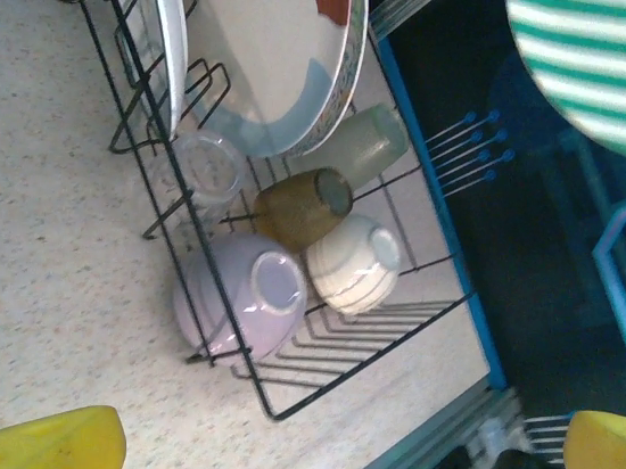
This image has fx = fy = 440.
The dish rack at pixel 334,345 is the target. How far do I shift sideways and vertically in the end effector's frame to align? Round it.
Left 1 centimeter / down 23 centimeters
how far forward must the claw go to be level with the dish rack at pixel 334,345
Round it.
~34 centimeters
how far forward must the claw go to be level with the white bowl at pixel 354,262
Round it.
~34 centimeters
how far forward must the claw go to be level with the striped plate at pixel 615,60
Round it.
~23 centimeters
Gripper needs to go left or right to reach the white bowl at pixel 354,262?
Right
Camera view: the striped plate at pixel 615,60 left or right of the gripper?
Right
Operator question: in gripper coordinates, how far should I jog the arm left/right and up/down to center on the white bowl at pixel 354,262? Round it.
Right 1 centimeter, down 12 centimeters
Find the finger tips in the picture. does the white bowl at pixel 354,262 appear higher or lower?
Higher
